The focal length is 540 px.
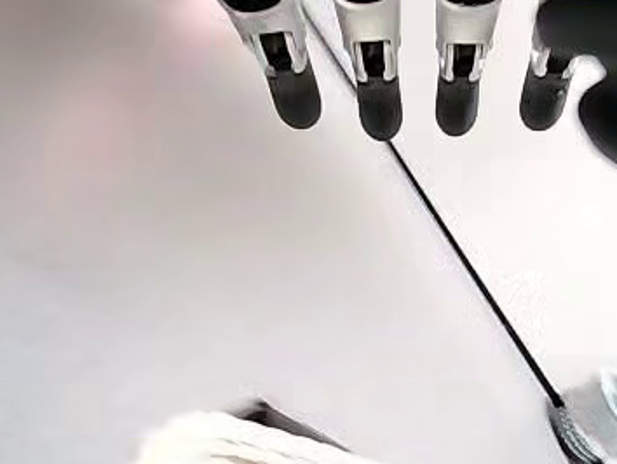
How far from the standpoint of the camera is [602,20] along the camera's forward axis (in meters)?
0.06

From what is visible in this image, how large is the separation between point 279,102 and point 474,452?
944 mm

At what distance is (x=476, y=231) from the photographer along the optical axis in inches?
61.64

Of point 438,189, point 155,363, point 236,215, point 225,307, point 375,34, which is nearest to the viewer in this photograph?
point 375,34

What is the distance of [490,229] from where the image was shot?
1543mm

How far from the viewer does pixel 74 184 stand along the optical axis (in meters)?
0.80

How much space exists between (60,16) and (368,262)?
678 mm

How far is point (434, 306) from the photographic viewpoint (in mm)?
1161

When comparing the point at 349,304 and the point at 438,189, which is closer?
the point at 349,304

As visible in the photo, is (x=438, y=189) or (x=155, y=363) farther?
(x=438, y=189)

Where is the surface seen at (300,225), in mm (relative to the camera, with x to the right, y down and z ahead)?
(-13, -11, 1054)

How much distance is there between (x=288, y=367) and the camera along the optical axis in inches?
32.51

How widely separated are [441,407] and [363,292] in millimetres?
263

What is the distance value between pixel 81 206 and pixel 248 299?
258 millimetres

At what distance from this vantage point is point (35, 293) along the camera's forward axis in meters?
0.67

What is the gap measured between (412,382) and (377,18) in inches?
34.95

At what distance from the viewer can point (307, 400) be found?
2.640 ft

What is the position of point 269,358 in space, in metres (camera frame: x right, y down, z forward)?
(-0.057, 0.188, 0.812)

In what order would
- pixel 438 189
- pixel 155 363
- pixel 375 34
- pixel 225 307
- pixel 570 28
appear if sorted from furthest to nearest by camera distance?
1. pixel 438 189
2. pixel 225 307
3. pixel 155 363
4. pixel 375 34
5. pixel 570 28

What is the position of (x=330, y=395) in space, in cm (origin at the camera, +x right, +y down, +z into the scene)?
(3.4, 25.4, 83.7)

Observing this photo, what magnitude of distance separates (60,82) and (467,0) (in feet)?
2.87

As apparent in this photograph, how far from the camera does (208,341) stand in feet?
2.52

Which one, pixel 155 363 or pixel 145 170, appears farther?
pixel 145 170
